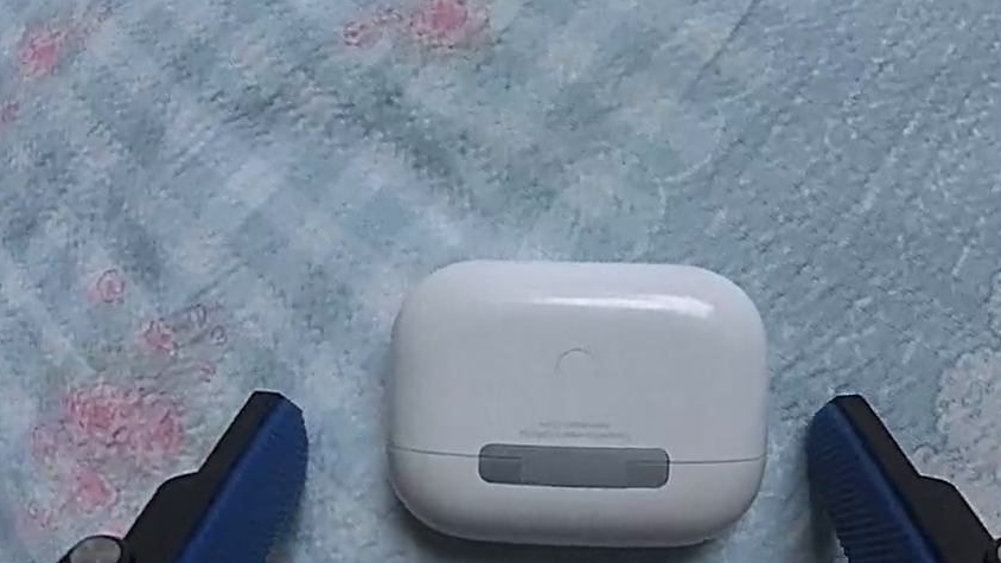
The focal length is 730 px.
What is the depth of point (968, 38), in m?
0.13
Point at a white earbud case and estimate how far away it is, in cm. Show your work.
Position in the image: (567, 404)
Opposite edges: (391, 399), (765, 408)
Size in pixels = sqrt((765 - 391)**2 + (408 - 399)**2) = 374 px
Real size ~ 5.5 cm
Distance from the camera = focal length * real size / size in pixels = 730 * 5.5 / 374 = 10.7 cm
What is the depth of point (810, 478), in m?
0.11
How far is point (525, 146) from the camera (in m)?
0.13
